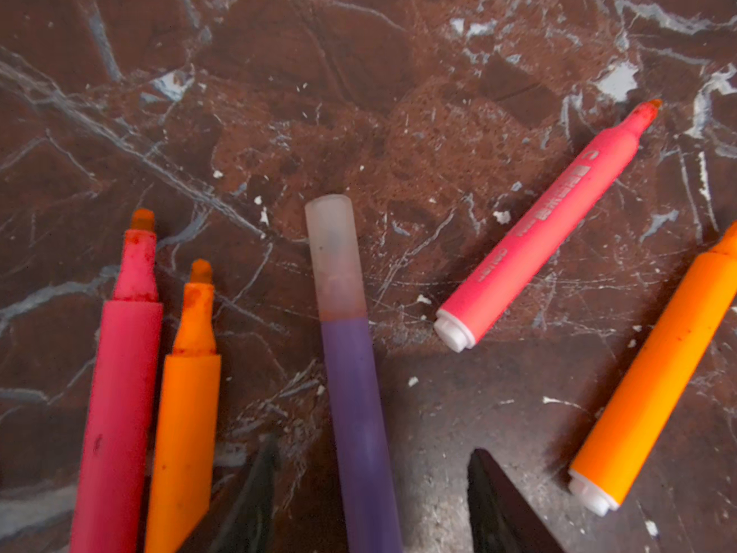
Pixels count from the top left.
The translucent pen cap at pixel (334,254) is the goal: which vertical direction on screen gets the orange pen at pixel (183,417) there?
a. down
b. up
b
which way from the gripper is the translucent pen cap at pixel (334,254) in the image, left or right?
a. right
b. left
b
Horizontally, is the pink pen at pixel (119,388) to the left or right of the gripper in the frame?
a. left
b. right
a
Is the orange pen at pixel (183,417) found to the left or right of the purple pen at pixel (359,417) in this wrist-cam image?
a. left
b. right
a
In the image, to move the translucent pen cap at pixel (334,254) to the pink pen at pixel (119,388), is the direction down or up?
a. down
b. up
a
